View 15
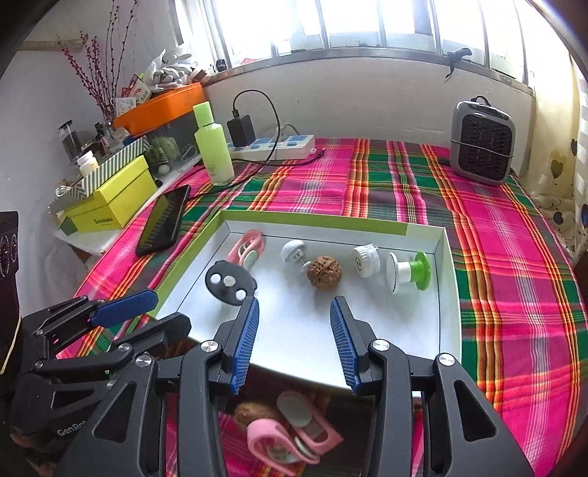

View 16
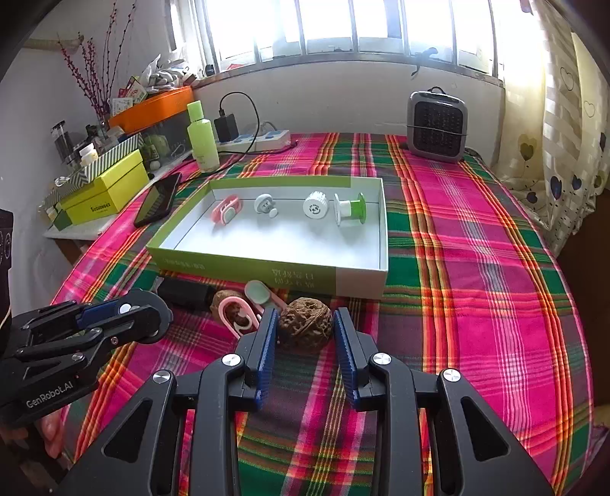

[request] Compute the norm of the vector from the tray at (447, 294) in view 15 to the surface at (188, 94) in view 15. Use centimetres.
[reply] 66.6
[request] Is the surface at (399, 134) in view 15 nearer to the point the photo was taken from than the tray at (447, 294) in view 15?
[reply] no
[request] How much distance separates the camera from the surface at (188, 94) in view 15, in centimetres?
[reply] 45.0
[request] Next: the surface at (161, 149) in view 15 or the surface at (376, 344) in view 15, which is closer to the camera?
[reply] surface at (376, 344) in view 15
